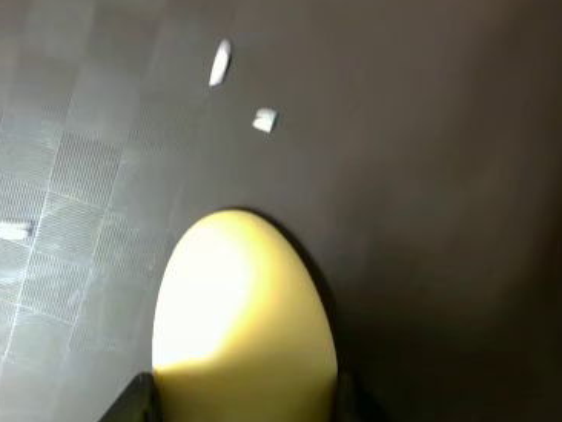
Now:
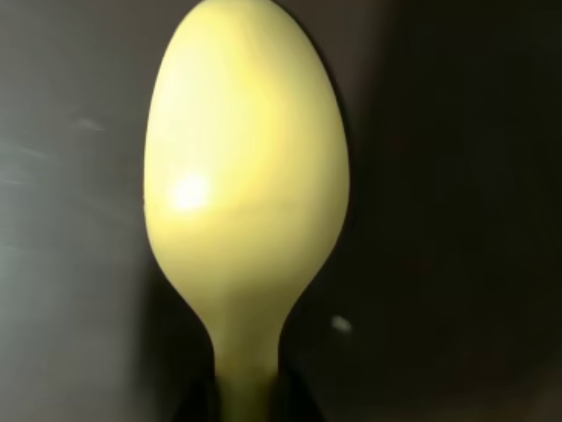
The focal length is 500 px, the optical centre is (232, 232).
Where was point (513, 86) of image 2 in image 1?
out of view
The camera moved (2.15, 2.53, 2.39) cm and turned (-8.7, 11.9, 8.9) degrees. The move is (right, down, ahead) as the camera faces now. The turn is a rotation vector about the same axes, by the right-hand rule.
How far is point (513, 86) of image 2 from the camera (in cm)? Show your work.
Same point in image 1: out of view, so can't triangulate
Depth ≈ 8.5 cm
